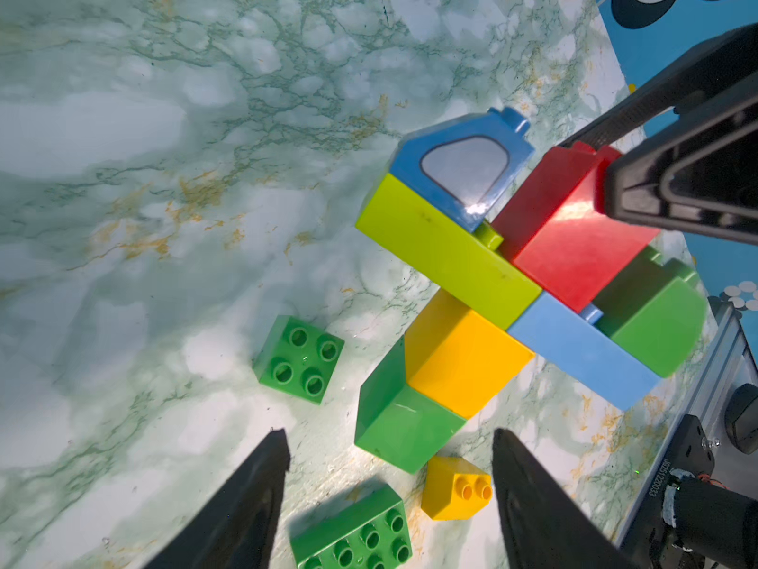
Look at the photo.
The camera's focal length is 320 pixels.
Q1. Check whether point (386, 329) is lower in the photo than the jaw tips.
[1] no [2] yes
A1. [1] no

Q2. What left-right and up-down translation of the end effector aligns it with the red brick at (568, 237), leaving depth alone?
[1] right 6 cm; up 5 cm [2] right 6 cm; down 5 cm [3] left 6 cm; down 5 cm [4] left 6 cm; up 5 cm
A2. [1] right 6 cm; up 5 cm

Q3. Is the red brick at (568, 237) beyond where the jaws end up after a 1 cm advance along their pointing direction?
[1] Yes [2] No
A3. [1] Yes

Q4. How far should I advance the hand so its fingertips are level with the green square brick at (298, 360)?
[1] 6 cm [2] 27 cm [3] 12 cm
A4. [1] 6 cm

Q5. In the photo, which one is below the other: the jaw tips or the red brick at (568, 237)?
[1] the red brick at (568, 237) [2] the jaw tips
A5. [2] the jaw tips

